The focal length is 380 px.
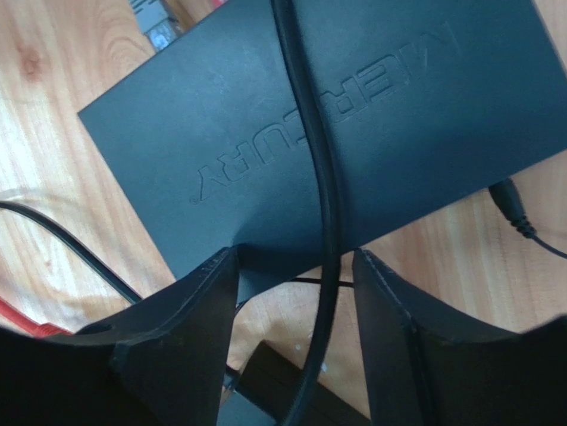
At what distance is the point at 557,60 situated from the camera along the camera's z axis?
0.115m

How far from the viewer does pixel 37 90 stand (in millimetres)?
186

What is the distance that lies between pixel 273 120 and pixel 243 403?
0.372ft

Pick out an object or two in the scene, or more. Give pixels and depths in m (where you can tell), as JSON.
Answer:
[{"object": "round power plug", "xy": [506, 200], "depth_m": 0.143}, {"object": "black cable", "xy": [322, 177]}]

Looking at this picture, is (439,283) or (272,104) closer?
(272,104)

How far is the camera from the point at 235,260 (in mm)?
138

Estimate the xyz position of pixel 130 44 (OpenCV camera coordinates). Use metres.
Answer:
(-0.067, -0.074, 0.170)

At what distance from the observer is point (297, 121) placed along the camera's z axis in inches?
5.38

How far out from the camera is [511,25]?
11.5 cm

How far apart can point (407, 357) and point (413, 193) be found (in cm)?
7.5

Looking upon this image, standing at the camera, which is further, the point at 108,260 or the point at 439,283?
the point at 108,260

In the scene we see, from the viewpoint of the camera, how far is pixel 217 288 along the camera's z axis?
0.362 feet

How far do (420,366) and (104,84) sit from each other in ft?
0.580

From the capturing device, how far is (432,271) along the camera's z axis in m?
0.162

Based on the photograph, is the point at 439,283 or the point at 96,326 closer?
the point at 96,326

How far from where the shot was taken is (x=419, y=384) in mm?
63

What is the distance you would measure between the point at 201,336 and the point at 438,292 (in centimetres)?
11.2

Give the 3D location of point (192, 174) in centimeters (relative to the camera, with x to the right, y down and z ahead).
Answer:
(-3.5, -1.5, 15.0)
